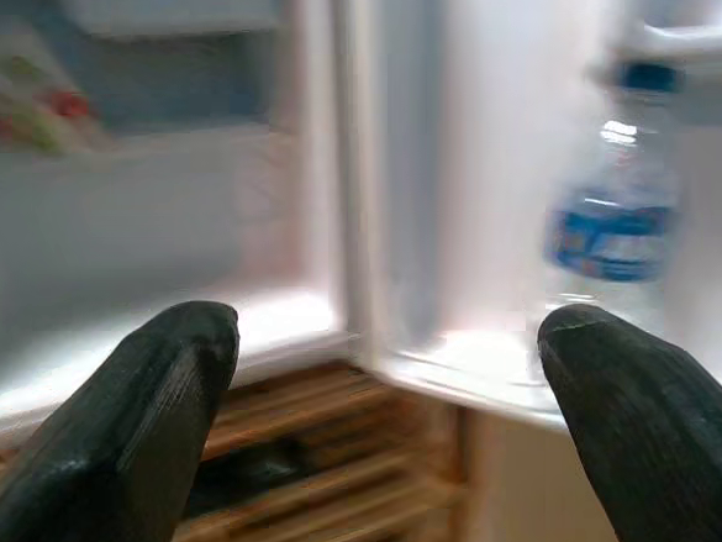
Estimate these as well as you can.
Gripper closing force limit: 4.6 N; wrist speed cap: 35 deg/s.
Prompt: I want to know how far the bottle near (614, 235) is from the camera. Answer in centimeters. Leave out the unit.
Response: 27.1

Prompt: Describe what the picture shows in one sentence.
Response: A blurry view between two dark gripper fingers shows an open fridge with a clear, blue-capped plastic bottle in its door and slatted wood below.

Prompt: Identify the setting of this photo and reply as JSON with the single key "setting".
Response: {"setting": "an open refrigerator above a slatted wooden stand"}

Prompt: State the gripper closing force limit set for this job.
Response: The gripper closing force limit is 4.6 N.

